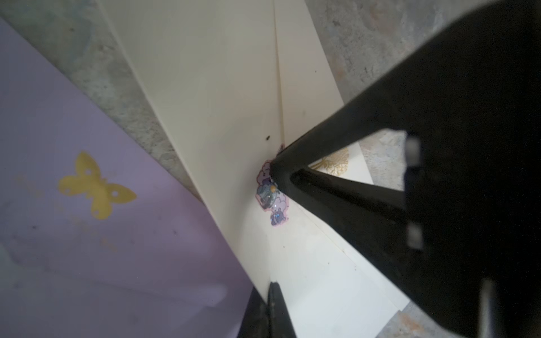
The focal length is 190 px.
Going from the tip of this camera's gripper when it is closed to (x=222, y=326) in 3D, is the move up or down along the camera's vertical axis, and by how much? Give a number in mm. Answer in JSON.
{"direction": "down", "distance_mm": 19}

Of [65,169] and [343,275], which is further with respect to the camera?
[343,275]

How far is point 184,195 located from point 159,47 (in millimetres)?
64

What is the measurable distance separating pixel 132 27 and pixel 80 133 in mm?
49

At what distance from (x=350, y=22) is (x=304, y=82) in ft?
0.177

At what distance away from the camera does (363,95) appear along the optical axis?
0.047 meters

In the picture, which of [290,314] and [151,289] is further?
[290,314]

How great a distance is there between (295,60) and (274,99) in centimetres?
2.6

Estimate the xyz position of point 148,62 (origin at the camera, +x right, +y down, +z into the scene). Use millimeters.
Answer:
(-50, -49, 85)

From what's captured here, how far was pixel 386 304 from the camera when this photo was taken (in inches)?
5.15

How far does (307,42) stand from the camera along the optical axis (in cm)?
11.0

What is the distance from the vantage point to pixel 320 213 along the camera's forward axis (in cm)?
7.8

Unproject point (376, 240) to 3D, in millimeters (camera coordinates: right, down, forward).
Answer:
(37, 18, 61)

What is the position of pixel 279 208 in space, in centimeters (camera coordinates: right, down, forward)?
(1.0, 1.5, 10.4)

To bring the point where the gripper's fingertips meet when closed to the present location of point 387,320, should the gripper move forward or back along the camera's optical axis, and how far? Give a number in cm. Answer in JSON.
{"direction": "forward", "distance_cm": 3.8}

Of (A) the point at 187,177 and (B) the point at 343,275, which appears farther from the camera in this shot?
(B) the point at 343,275

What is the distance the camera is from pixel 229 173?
0.096 m

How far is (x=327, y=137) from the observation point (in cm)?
6.1

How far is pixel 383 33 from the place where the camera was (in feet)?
0.422

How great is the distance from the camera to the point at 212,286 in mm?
94

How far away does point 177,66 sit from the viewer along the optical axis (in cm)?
8.8

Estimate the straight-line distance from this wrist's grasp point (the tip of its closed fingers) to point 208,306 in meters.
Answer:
0.026

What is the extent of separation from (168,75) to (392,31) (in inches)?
5.91

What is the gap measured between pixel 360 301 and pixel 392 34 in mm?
172

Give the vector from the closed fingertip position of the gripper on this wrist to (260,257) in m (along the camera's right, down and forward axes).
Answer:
(0.001, -0.012, 0.007)
